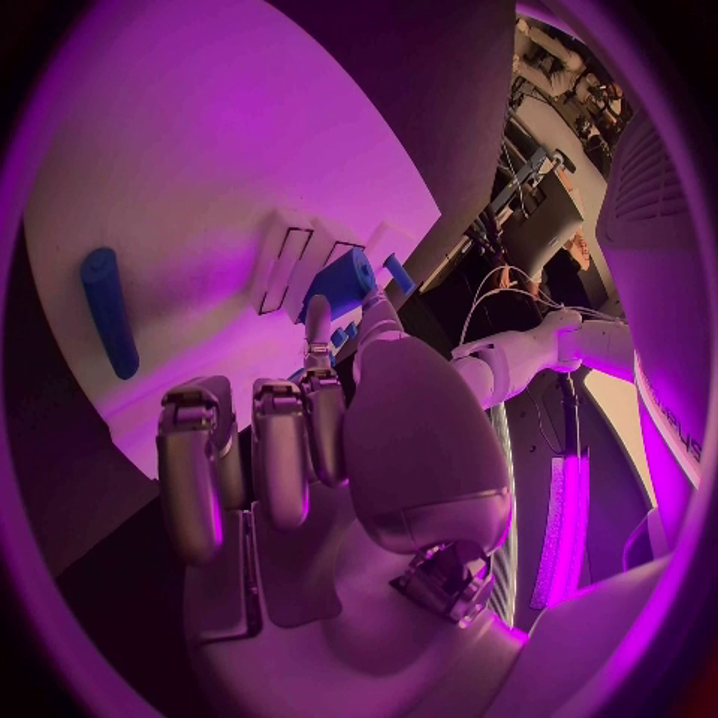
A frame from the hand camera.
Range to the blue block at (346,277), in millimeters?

119 mm

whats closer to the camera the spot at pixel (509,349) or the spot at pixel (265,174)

The spot at pixel (265,174)

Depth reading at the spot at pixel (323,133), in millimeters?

71 mm

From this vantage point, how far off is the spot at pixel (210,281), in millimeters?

86 mm

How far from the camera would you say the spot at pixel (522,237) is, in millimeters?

987 mm

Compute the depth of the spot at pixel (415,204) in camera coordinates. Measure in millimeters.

186 mm

